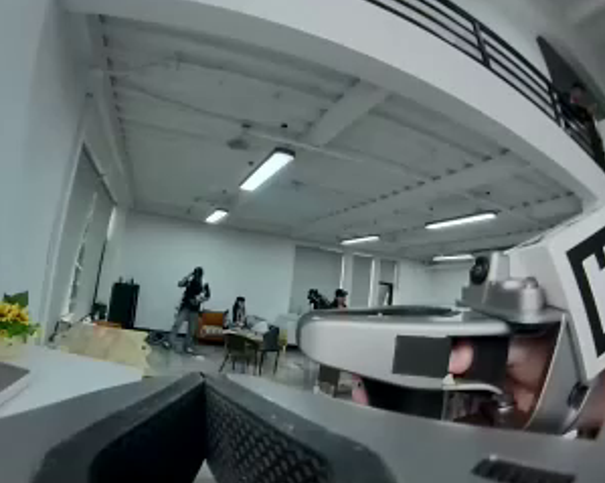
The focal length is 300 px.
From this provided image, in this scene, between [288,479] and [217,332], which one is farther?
[217,332]

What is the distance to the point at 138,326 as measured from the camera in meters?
4.075

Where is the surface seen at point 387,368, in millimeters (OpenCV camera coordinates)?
(41, 58, 143)

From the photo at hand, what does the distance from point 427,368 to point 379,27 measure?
1980 mm

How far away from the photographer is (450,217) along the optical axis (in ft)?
15.607

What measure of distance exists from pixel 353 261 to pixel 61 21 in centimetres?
459.6

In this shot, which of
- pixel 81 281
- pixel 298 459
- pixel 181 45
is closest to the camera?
pixel 298 459

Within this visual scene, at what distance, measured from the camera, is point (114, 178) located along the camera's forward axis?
3.508 metres

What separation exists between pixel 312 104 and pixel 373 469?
2.634 meters

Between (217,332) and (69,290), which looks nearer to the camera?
(69,290)

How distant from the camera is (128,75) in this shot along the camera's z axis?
1925 mm

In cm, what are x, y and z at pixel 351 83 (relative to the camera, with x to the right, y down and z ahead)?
(40.3, -113.8, 217.8)

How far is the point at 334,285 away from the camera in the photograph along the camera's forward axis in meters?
4.850

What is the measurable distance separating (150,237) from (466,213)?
476.8 centimetres

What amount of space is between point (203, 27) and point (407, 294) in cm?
471.2

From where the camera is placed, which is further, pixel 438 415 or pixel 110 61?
pixel 110 61

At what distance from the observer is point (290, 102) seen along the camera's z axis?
2.398 m

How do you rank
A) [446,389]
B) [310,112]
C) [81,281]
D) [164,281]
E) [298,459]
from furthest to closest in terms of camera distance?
[164,281], [81,281], [310,112], [446,389], [298,459]

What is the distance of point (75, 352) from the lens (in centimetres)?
158.6

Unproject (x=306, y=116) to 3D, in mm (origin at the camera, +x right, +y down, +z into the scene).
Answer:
(72, -1081, 2608)

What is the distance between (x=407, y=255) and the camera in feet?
16.658

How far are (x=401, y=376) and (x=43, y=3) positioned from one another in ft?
5.839

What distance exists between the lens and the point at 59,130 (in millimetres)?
1434
